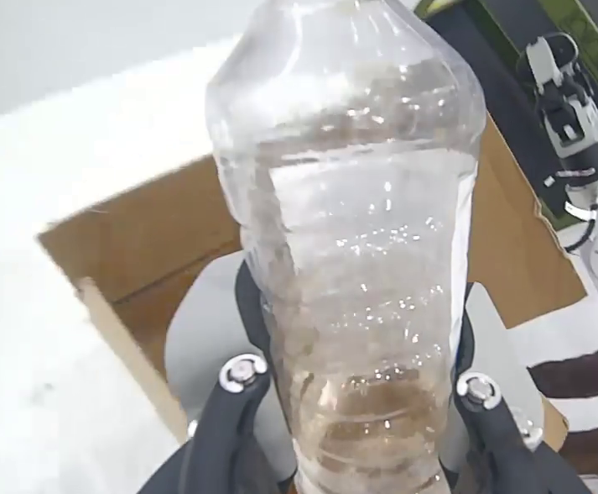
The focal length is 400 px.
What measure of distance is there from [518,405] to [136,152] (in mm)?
534

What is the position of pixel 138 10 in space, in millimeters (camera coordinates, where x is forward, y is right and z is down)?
(1320, -470, -697)

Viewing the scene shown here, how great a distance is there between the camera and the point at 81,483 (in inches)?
15.90

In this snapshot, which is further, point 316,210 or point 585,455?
point 585,455

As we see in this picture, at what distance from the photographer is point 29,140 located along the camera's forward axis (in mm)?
497

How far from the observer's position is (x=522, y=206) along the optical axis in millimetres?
376

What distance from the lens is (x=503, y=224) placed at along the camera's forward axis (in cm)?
38.6

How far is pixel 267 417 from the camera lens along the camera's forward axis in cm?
8.9

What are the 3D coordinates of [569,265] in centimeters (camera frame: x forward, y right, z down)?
(36.0, 26.8, 1.5)

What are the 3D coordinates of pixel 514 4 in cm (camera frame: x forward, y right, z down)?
(110.6, 60.7, -69.4)

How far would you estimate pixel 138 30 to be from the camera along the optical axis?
1.299 metres

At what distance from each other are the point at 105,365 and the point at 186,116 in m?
0.326

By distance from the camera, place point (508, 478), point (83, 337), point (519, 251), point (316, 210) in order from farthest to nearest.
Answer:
point (83, 337) > point (519, 251) > point (316, 210) > point (508, 478)

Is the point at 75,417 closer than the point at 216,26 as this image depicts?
Yes

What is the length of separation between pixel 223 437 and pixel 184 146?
520 millimetres

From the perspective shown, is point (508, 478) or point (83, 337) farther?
point (83, 337)

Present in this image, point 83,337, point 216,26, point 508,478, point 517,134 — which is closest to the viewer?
point 508,478

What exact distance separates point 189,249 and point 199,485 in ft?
0.884

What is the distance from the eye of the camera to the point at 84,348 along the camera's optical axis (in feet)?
1.465

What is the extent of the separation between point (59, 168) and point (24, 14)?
0.994 m

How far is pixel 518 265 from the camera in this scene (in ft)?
1.257

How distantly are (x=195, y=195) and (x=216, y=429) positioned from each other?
0.697 ft

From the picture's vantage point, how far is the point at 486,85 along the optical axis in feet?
3.666
